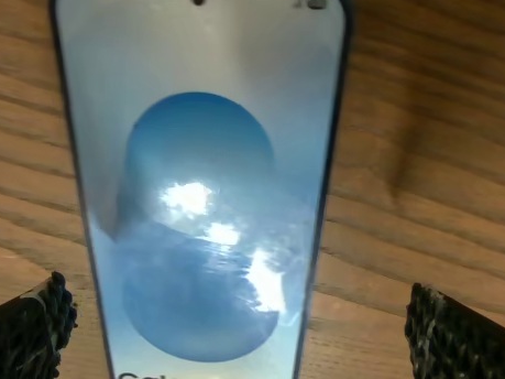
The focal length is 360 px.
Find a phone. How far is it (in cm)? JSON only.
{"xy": [202, 64], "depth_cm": 9.1}
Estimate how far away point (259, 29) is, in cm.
8.9
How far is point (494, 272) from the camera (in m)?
0.128
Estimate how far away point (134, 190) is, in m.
0.107
